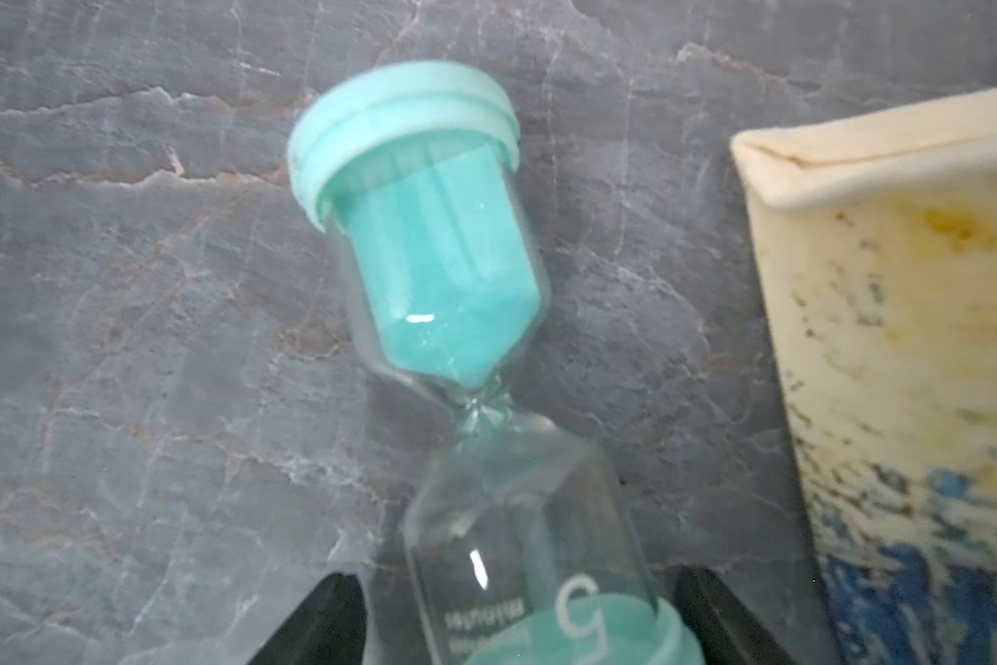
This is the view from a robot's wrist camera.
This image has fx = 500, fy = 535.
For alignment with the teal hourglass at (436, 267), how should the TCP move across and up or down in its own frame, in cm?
left: 1.5 centimeters / up: 5.5 centimeters
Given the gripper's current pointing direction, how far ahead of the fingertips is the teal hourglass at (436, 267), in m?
0.018 meters
